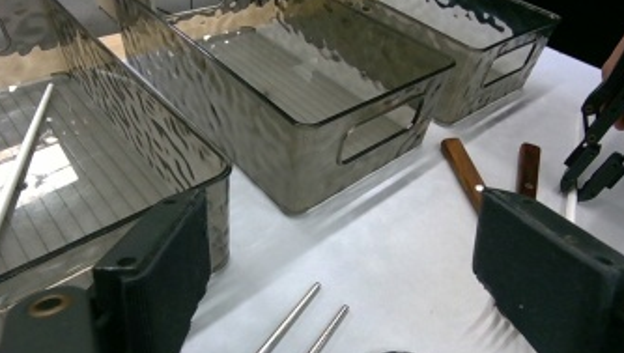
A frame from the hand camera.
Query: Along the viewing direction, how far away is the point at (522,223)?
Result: Roughly 8.2cm from the viewpoint.
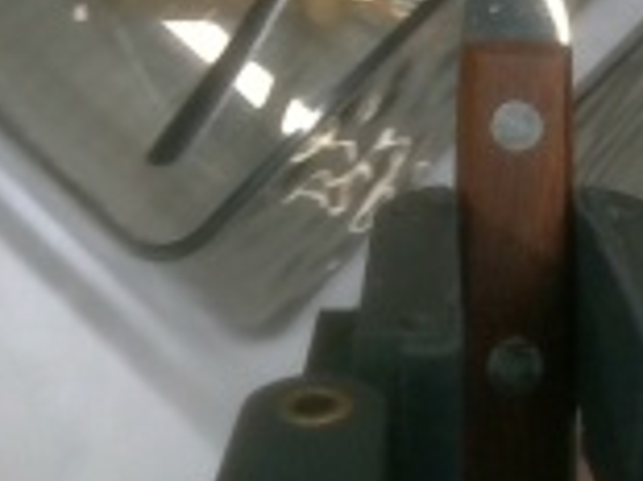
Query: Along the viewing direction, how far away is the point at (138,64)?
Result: Roughly 26.4cm from the viewpoint.
